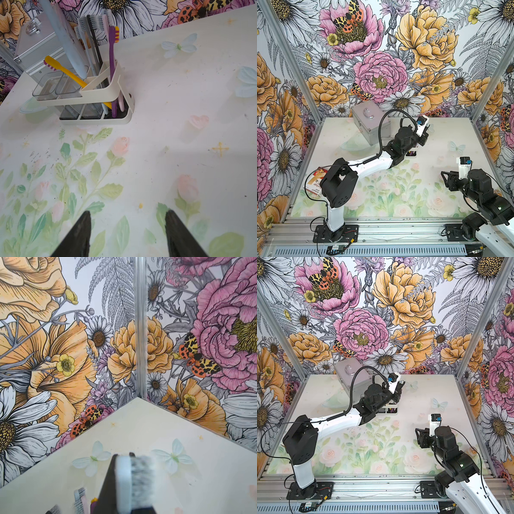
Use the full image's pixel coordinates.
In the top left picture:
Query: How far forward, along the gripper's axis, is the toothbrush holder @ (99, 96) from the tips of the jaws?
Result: 23.4 centimeters
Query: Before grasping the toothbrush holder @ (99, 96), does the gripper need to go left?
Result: Yes
